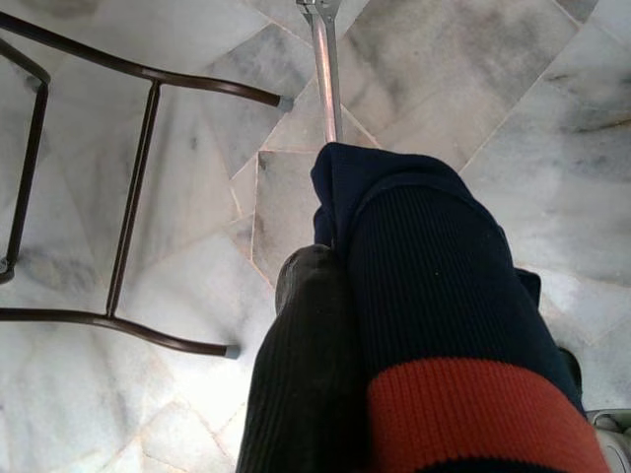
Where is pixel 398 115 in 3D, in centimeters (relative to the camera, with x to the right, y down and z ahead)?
(12.9, -19.0, 64.2)

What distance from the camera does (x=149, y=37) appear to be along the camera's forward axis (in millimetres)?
810

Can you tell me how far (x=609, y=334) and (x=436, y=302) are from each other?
0.64 m

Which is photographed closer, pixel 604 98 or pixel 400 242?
pixel 400 242

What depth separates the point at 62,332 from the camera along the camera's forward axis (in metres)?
0.84

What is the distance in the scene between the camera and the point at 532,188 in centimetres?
58.7

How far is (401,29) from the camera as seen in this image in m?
0.65

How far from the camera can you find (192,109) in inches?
29.78

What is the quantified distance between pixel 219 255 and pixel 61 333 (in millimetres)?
420

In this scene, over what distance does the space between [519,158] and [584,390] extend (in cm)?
34.9

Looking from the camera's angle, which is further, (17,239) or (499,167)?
(17,239)

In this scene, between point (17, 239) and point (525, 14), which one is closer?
point (525, 14)

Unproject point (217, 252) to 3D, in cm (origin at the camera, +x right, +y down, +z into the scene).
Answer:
(-18.6, 3.5, 72.8)

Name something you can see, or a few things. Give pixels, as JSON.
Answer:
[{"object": "red band", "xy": [473, 409]}]

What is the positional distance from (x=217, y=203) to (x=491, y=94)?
49.4 cm

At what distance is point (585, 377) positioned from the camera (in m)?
0.56

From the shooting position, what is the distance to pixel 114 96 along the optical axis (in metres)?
0.82

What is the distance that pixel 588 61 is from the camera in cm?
57.5
